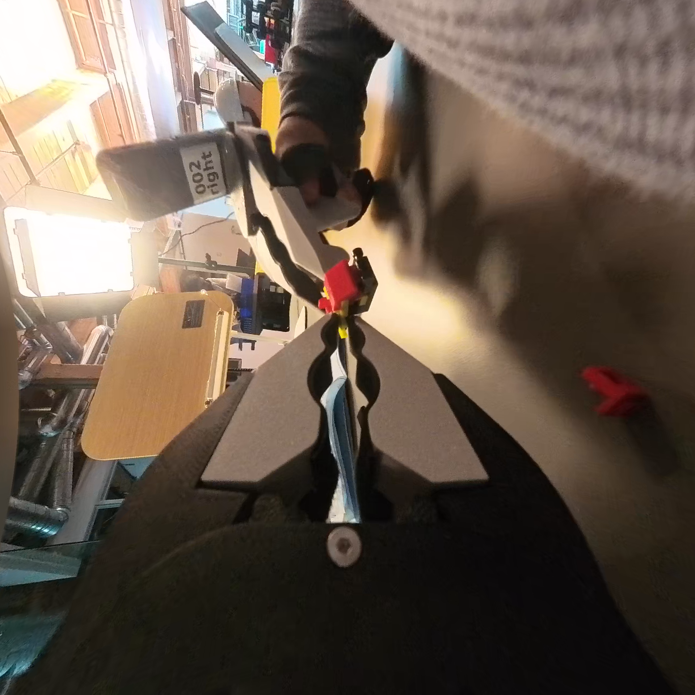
Can you tell if the spot at (255, 372) is more than 6 inches away from the camera? No
What's the depth of the spot at (46, 365) in this frame? 106.5 inches
I need to know: is the spot at (420, 252) over 3 inches from the camera? Yes
Please estimate how far the spot at (514, 216) lies from the spot at (650, 232). 1.8 inches
Kindly provide the distance between the spot at (468, 107) and the spot at (255, 372). 6.3 inches
